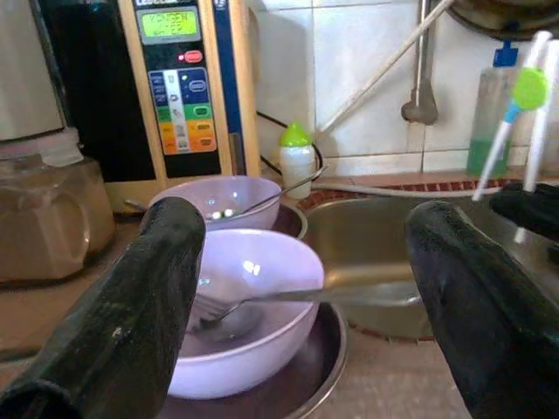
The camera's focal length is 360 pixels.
Point (x=332, y=120) sits 23.6 inches from the camera.
As for point (x=436, y=275) and point (x=149, y=141), the farther away is point (x=149, y=141).
From the viewpoint of this photo, point (x=113, y=286) is 2.5 inches away.
